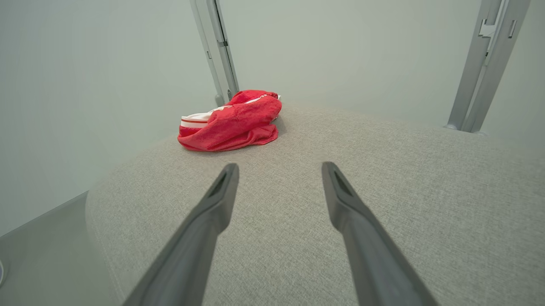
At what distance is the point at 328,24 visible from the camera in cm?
69.1

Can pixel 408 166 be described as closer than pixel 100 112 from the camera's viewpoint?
Yes

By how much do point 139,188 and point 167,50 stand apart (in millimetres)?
825

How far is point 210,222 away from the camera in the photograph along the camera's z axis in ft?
0.246

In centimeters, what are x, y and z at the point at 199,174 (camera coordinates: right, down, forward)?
(-12.1, 3.6, 34.0)

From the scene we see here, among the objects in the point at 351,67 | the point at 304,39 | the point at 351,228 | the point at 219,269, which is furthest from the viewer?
the point at 304,39

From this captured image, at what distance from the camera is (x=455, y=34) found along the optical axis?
0.491m

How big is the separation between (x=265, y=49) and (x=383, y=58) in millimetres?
502

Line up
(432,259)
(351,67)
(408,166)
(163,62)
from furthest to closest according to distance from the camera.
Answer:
(163,62) > (351,67) > (408,166) > (432,259)

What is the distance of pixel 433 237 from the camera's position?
188 mm

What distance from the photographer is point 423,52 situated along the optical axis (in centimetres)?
55.4

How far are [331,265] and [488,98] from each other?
0.614m

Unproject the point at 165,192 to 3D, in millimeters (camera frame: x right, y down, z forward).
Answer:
(-165, 62, 321)

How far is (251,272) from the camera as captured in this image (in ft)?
0.651

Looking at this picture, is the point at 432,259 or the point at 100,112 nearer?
the point at 432,259

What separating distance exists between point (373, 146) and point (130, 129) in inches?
39.22

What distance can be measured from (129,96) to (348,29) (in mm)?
891

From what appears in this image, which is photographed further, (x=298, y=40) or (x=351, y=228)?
(x=298, y=40)

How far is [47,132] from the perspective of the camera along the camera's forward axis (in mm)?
737

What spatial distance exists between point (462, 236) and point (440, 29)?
55.4cm

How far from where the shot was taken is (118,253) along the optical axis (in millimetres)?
264

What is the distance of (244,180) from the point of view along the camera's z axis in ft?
0.995

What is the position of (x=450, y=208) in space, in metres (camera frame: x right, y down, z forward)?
(0.179, 0.057, 0.209)
